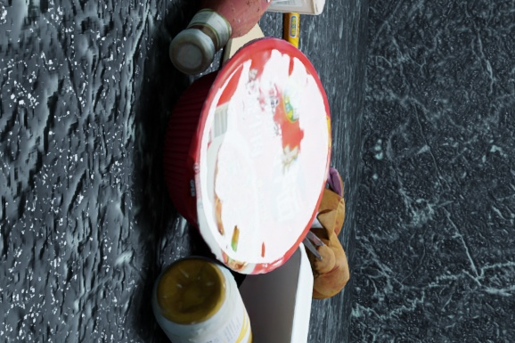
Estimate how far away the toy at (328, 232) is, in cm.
120.1
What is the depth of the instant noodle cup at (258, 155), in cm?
67.9
